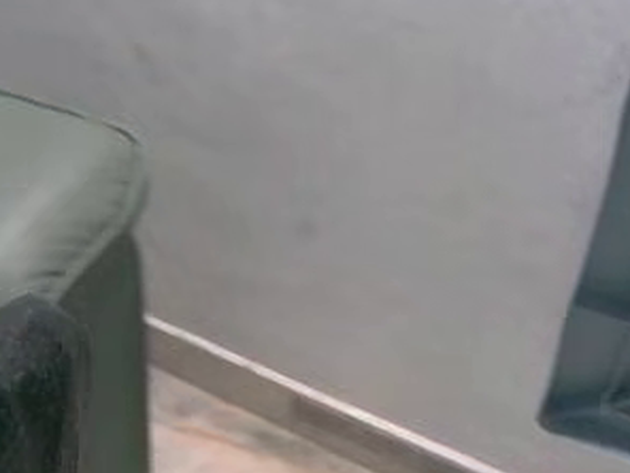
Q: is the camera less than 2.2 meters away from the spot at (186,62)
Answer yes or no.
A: Yes.
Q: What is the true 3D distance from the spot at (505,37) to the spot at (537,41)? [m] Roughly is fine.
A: 0.03 meters.
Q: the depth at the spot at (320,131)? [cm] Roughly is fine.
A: 91 centimeters.
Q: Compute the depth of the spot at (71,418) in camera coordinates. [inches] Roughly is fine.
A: 4 inches.
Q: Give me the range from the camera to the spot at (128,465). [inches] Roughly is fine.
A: 30 inches.
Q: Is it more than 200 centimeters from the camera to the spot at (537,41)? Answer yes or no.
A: No.
